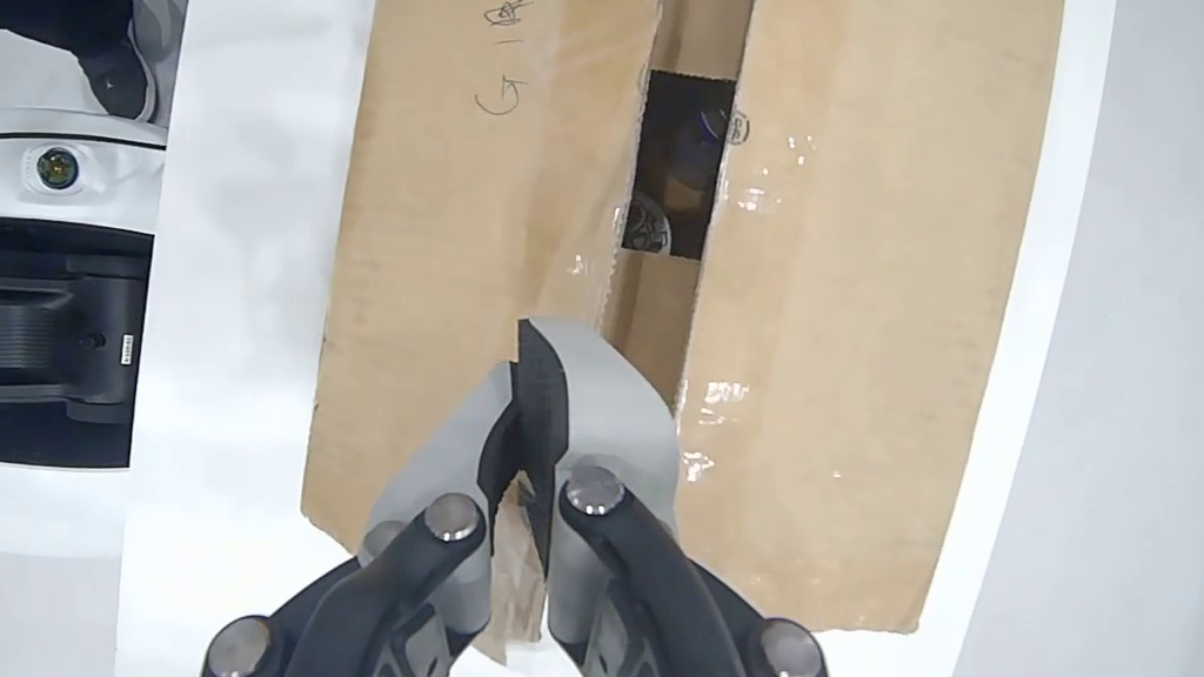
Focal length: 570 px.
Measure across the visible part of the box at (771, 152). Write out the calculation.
True span ≈ 23.2 cm
Edges: (365, 86), (1029, 195)
Span in pixels = √((1029 − 365)² + (195 − 86)²) = 673 px
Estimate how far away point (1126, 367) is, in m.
0.93
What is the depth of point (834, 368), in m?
0.17
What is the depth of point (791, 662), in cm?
6.6
